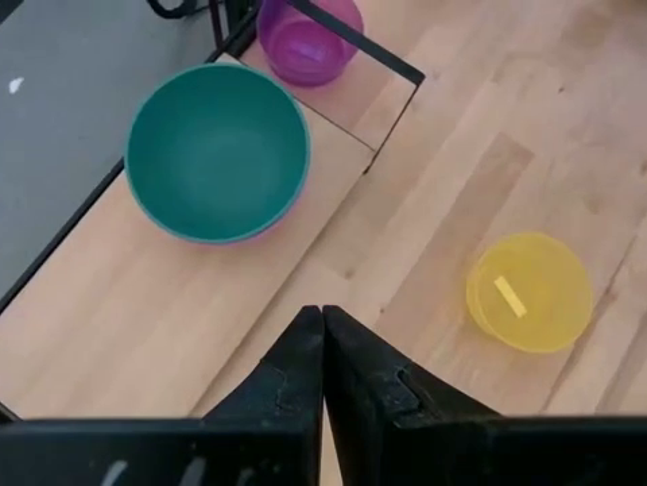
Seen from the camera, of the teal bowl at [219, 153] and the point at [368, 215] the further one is the point at [368, 215].
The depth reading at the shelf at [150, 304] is 39.8 centimeters.
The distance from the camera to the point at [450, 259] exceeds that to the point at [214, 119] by 9.0 centimeters.
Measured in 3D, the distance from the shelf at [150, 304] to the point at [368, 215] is 24.6 centimeters.
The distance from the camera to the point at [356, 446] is 7.6 centimeters.
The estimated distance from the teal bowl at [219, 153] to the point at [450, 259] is 27.0 centimeters.
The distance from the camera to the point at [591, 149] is 53.7 centimeters.
